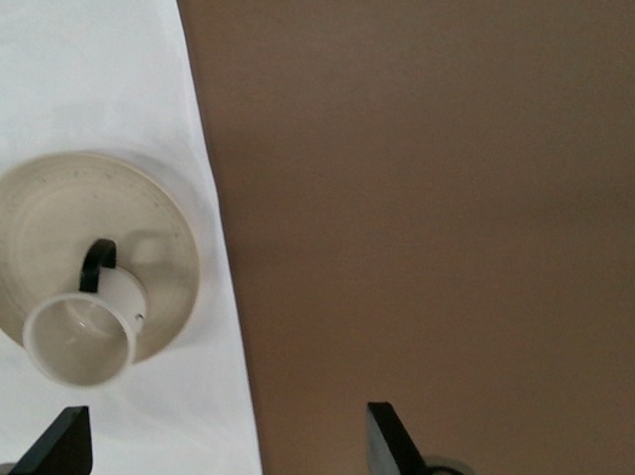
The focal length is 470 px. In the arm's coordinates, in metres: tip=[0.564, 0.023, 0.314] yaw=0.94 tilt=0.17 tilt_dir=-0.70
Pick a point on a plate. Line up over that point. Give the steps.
Plate: at (52, 212)
Going straight down, the gripper lands at: (249, 212)
Error right in the picture ≈ -0.195 m
Error up in the picture ≈ 0.004 m
Picture right, in the arm's axes = (cos(yaw), sin(yaw)) = (cos(0.94), sin(0.94)) = (0.590, 0.808)
Picture up, in the arm's axes = (-sin(yaw), cos(yaw)) = (-0.808, 0.590)
Move = error right × picture right + error up × picture up = -0.195 × (0.590, 0.808) + 0.004 × (-0.808, 0.590) = (-0.118, -0.155) m
Target = tip + move = (0.564, 0.023) + (-0.118, -0.155) = (0.446, -0.132) m
Length of the move = √((-0.118)² + (-0.155)²) = 0.195 m
Already lined up (within 0.02 m)? 0.195 ≥ 0.02, so no
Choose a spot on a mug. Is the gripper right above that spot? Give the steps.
Mug: at (81, 335)
Going straight down, the gripper lands at: (249, 212)
Error right in the picture ≈ -0.174 m
Error up in the picture ≈ -0.122 m
Picture right, in the arm's axes = (cos(yaw), sin(yaw)) = (cos(0.94), sin(0.94)) = (0.590, 0.808)
Picture up, in the arm's axes = (-sin(yaw), cos(yaw)) = (-0.808, 0.590)
Move = error right × picture right + error up × picture up = -0.174 × (0.590, 0.808) + (-0.122) × (-0.808, 0.590) = (-0.004, -0.213) m
Target = tip + move = (0.564, 0.023) + (-0.004, -0.213) = (0.560, -0.190) m
Length of the move = √((-0.004)² + (-0.213)²) = 0.213 m
Lined up (within 0.02 m)? 0.213 ≥ 0.02, so no
